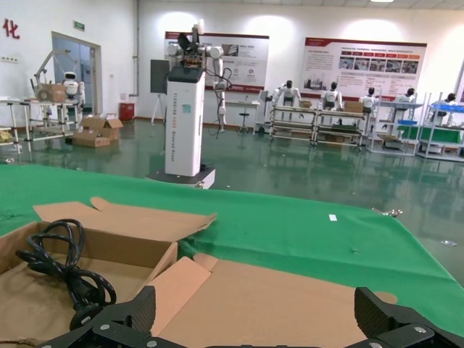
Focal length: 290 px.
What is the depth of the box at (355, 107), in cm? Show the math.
Real size ≈ 37.1 cm
Edge pixels: (344, 106), (362, 108)
Apparent size = √((362 - 344)² + (108 - 106)²) = 18 px
Distance = focal length · real size / apparent size = 290 · 37.1 / 18 = 597.7 cm
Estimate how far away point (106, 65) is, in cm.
623.0
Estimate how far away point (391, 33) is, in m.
6.043
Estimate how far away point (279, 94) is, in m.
6.456
